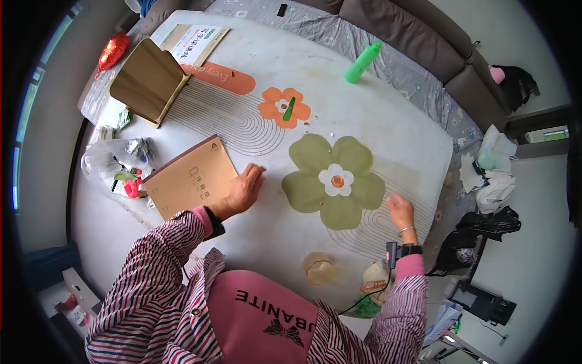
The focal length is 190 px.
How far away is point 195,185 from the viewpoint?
1.479 feet

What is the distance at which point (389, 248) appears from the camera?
1.333 ft

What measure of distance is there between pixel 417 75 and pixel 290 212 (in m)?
1.24

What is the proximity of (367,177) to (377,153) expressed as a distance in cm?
8.2

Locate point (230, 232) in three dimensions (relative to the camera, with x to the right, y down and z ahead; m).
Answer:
(-0.182, 0.135, 0.464)

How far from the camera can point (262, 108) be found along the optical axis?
0.49m

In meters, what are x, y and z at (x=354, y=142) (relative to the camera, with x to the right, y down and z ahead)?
(0.165, -0.114, 0.522)

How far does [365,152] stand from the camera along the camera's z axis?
526 millimetres

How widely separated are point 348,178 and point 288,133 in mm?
212

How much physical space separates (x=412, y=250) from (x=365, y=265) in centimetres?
22.6

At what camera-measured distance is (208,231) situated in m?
0.35

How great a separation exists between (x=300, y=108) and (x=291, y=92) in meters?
0.06

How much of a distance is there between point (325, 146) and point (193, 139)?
0.38 metres

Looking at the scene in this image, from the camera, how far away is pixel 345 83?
518 millimetres

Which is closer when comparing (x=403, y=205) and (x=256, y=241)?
(x=403, y=205)

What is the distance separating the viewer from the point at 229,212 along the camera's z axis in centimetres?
40.2

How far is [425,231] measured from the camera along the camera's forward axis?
0.57 meters

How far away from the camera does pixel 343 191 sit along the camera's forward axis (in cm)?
51.7

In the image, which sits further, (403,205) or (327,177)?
(327,177)

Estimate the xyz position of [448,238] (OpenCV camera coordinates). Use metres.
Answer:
(1.024, 0.387, 0.923)
